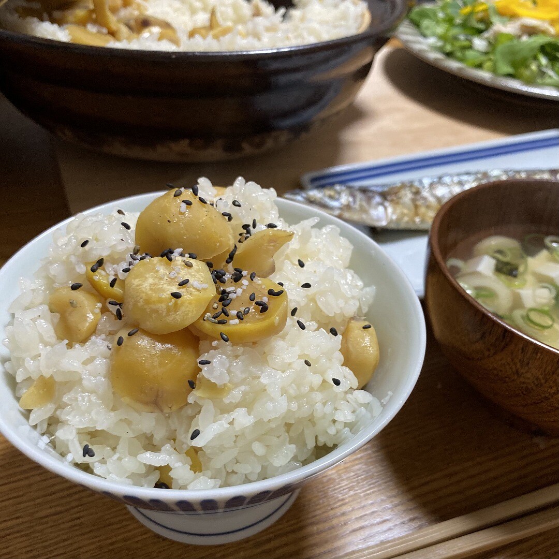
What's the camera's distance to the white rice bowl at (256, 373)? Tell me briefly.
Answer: 20.8cm or so.
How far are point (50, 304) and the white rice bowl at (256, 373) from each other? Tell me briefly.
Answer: About 6.4cm apart.
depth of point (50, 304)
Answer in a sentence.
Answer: Point (50, 304) sits about 22.1cm away.
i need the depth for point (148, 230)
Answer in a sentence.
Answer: It's roughly 22.1cm from the lens.
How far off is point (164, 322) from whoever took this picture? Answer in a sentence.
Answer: It's roughly 20.0cm from the lens.
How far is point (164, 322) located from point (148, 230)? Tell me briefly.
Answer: 3.4cm or so.
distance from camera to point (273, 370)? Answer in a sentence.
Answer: That's 21.0cm.
